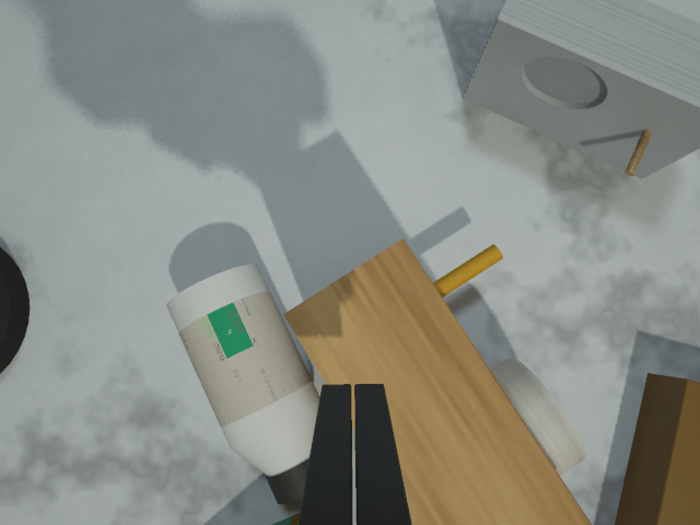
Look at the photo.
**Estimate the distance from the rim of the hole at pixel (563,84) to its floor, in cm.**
About 0.3 centimeters.

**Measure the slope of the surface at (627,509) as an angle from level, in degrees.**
About 90°.

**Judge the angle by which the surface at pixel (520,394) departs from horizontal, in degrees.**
About 37°.

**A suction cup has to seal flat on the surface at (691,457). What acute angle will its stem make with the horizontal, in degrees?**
About 90°.

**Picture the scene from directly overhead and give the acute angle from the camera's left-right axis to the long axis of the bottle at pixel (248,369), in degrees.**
About 64°.

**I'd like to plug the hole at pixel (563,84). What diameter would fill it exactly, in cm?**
About 3.9 centimeters.

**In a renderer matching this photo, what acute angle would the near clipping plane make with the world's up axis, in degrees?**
About 83°.

